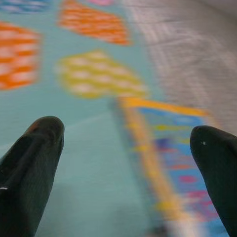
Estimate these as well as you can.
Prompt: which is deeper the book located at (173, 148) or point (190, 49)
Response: point (190, 49)

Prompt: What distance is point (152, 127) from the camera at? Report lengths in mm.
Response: roughly 239 mm

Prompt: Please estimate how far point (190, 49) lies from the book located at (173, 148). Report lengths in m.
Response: roughly 0.402 m

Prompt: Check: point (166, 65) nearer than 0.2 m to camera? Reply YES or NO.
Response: NO

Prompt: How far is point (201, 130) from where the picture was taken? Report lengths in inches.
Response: roughly 3.7 in

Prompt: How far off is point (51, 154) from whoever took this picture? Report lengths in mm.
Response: roughly 79 mm

